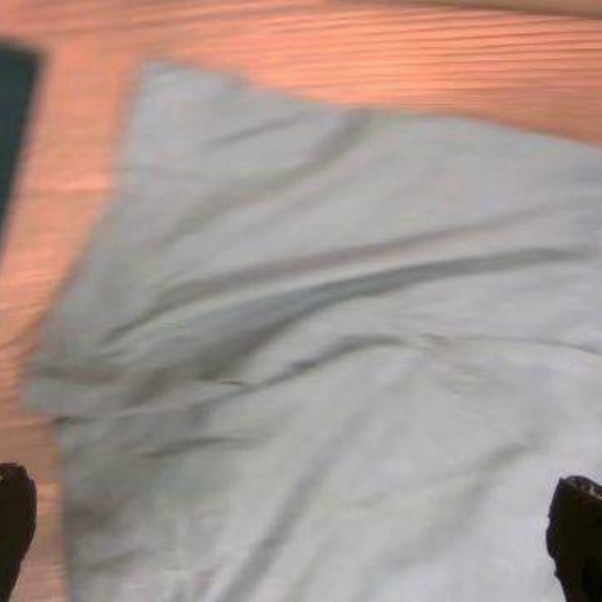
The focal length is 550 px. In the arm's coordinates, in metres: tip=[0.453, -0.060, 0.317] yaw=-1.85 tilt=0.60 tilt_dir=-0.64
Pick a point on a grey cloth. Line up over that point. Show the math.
Grey cloth: pixel (368, 281)
Where the gripper would land: (190, 388)
Error right in the image ≈ 0.142 m
Error up in the image ≈ 0.089 m
Image right, in the arm's axes = (cos(yaw), sin(yaw)) = (cos(-1.85), sin(-1.85)) = (-0.276, -0.961)
Image up, in the arm's axes = (-sin(yaw), cos(yaw)) = (0.961, -0.276)
Move = error right × image right + error up × image up = 0.142 × (-0.276, -0.961) + 0.089 × (0.961, -0.276) = (0.046, -0.161) m
Goal = tip + move = (0.453, -0.060) + (0.046, -0.161) = (0.499, -0.221) m
Length of the move = √(0.046² + (-0.161)²) = 0.167 m
Lined up to begin with (within 0.02 m)? 0.167 ≥ 0.02, so no
